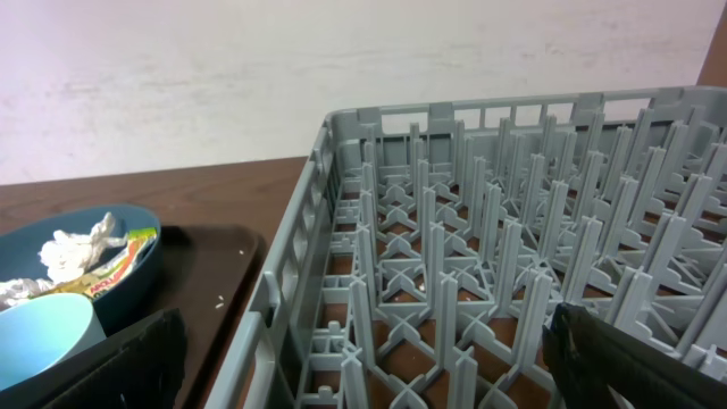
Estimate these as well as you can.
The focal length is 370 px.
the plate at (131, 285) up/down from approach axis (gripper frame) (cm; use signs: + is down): 12.3
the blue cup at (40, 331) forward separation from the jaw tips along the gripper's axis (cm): 10.7
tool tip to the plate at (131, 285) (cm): 29.4
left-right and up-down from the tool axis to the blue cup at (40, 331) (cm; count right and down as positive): [-20.7, 10.2]
